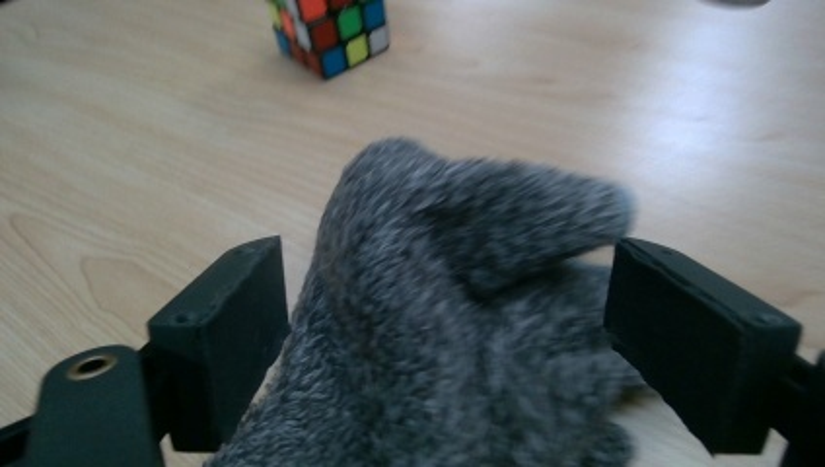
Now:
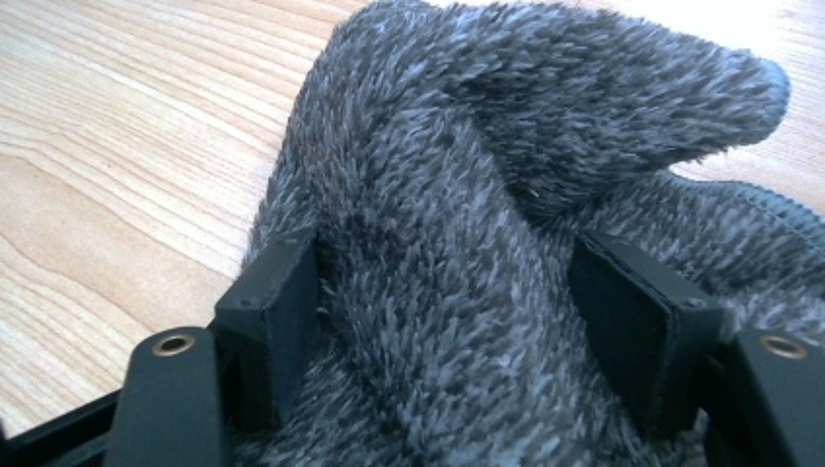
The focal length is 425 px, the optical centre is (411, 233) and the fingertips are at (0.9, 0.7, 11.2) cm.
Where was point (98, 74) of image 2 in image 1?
[178, 194]
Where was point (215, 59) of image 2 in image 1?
[261, 178]
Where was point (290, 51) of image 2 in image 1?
[315, 170]
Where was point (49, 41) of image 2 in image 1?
[143, 170]
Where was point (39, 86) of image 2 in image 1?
[139, 205]
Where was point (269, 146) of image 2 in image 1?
[303, 247]
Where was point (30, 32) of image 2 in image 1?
[129, 163]
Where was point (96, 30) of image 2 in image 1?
[175, 158]
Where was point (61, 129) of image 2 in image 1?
[156, 238]
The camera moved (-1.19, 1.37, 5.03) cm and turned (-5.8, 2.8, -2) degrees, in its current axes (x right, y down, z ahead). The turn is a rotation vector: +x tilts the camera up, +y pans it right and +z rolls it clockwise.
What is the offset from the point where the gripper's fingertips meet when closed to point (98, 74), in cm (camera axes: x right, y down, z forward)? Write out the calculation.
Same point in image 1: (178, 194)
Lens distortion: small
Corrected for the turn = (178, 194) rotated by (5.8, -2.8, 2) degrees = (149, 139)
Parallax in y = 139 − 74 = 65 px
Pixels from centre = 139 − 233 = -94 px
Depth = (focal length × move down − pixels from centre × move ahead) ÷ parallax = (425 × 1.37 − (-94) × 5.03) ÷ 65 = (582.25 − (-472.82)) ÷ 65 = 1055.07 ÷ 65 = 16.2 cm
Right of the camera ≈ -12.1 cm
Down from the camera ≈ -6.2 cm
Offset = (right, down, depth) − fingertips = (-12.1, -6.2, 16.2) − (0.9, 0.7, 11.2) = (-13.0, -6.9, 5.0) cm
If I closed now, would that point be between the fingertips? no
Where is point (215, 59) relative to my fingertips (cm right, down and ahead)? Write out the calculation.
Same point in image 1: (261, 178)
Lens distortion: small
Corrected for the turn = (261, 178) rotated by (5.8, -2.8, 2) degrees = (237, 126)
Parallax in y = 126 − 59 = 67 px
Pixels from centre = 126 − 233 = -107 px
Depth = (focal length × move down − pixels from centre × move ahead) ÷ parallax = (425 × 1.37 − (-107) × 5.03) ÷ 67 = (582.25 − (-538.21)) ÷ 67 = 1120.46 ÷ 67 = 16.7 cm
Right of the camera = (x − centre x) × depth ÷ focal length = (215 − 411) × 16.7 ÷ 425 = -7.7 cm
Down from the camera = (y − centre y) × depth ÷ focal length = (59 − 233) × 16.7 ÷ 425 = -6.8 cm
Offset = (right, down, depth) − fingertips = (-7.7, -6.8, 16.7) − (0.9, 0.7, 11.2) = (-8.6, -7.5, 5.5) cm
If I closed now, would that point be between the fingertips? no
